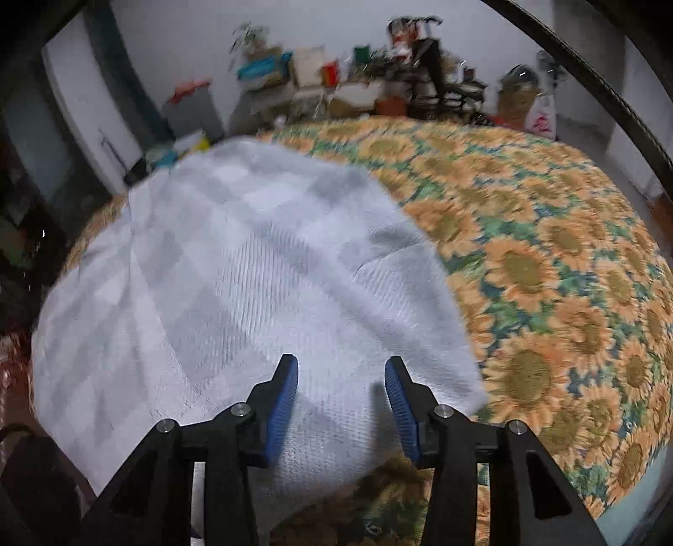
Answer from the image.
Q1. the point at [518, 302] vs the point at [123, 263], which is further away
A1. the point at [123, 263]

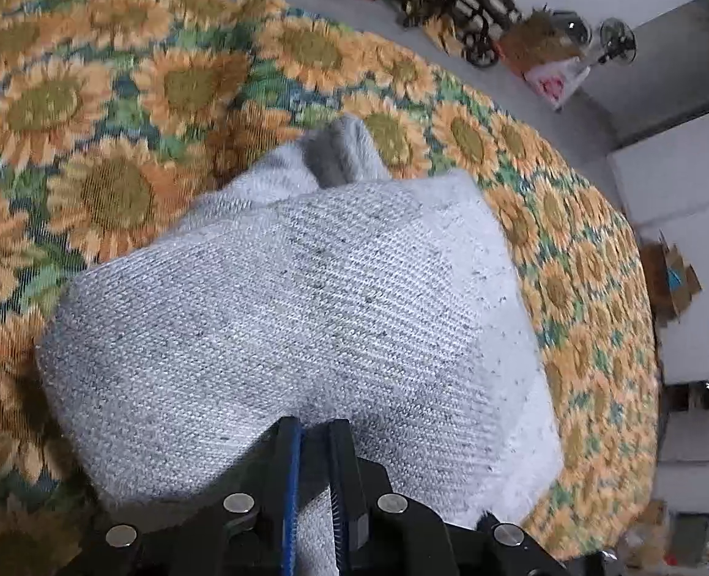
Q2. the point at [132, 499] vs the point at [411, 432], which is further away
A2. the point at [411, 432]

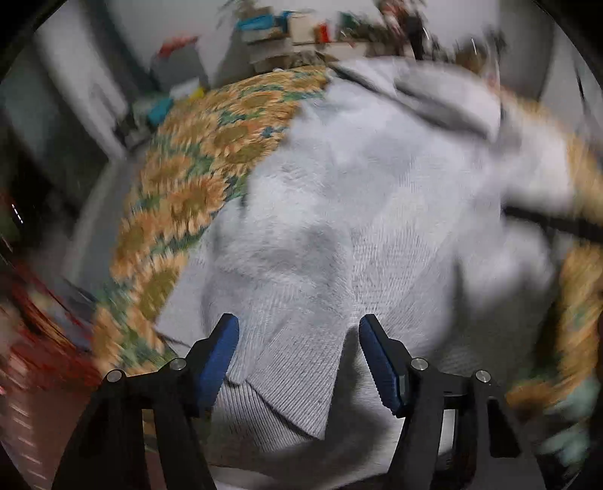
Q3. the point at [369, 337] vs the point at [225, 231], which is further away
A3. the point at [225, 231]

